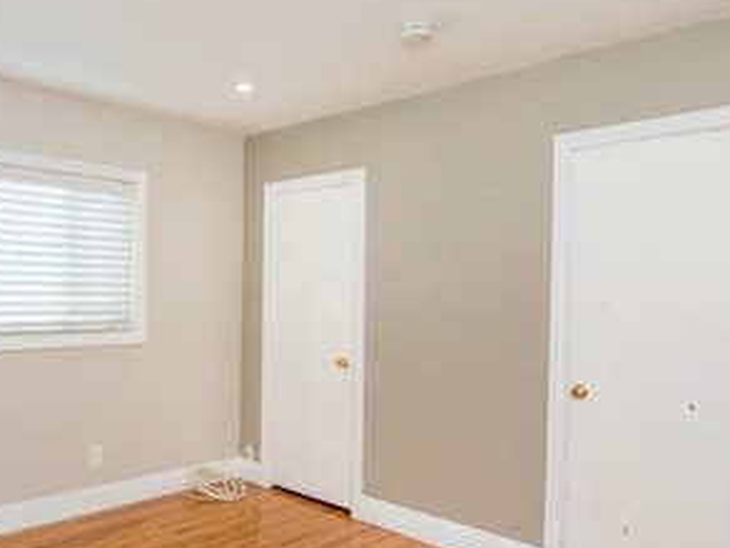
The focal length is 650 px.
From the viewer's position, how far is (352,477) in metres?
4.08

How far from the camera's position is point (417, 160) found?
12.8ft

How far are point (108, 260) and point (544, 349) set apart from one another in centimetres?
259

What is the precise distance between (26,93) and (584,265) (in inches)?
122

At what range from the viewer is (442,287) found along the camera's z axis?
149 inches

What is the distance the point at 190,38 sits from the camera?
114 inches

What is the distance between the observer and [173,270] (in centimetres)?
428

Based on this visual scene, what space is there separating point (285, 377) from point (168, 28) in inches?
98.8

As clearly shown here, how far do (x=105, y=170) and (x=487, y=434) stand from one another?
2713 millimetres

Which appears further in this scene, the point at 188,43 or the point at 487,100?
the point at 487,100

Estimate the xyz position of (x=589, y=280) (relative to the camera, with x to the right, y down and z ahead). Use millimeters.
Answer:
(1003, 36, 3317)

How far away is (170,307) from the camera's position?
427 cm

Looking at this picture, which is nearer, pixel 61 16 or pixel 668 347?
pixel 61 16

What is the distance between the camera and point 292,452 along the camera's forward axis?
14.5ft

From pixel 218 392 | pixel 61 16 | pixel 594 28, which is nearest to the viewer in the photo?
pixel 61 16

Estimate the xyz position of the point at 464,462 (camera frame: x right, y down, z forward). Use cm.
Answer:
(49, 102, 364)

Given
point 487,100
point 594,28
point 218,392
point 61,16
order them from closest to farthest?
point 61,16 < point 594,28 < point 487,100 < point 218,392

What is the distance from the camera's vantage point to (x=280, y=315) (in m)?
4.52

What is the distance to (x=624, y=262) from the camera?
3.23 meters

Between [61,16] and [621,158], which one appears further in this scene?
[621,158]

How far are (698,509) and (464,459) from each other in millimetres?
1056

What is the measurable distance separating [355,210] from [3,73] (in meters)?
2.18

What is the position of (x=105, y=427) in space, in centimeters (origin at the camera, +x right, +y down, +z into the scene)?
(-165, 97, 383)
